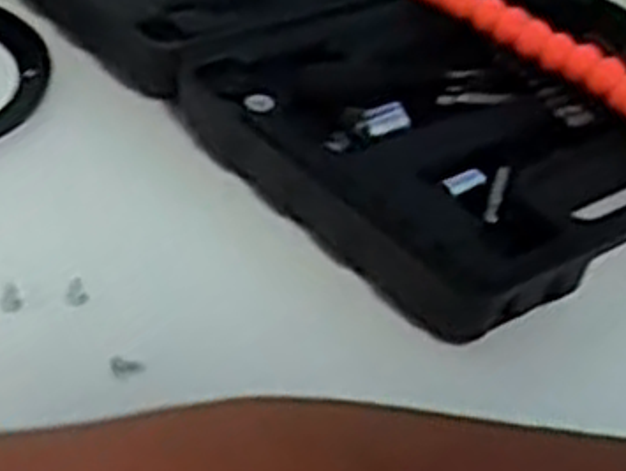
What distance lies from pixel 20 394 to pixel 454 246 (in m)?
0.15

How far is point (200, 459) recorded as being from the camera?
0.25 metres

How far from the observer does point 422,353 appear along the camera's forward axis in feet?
1.47

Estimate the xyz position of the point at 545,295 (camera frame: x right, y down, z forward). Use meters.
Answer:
(0.078, 0.020, 0.439)

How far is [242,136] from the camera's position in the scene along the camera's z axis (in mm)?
475

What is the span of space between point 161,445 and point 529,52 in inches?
12.95

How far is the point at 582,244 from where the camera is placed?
44.4 centimetres

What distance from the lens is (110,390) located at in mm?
395

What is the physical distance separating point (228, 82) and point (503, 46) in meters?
0.12

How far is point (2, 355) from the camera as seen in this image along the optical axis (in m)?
0.40

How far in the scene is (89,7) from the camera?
528mm

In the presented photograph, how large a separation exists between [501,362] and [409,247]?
0.06 m

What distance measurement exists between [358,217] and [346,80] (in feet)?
0.33

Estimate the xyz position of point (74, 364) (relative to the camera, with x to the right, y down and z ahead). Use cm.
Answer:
(-7.4, 4.0, 40.2)

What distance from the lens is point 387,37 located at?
0.54 m

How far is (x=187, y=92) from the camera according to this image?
0.50 m

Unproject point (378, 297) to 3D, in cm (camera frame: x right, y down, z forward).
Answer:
(2.3, 2.1, 45.3)

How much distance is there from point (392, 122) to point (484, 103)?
0.05 m
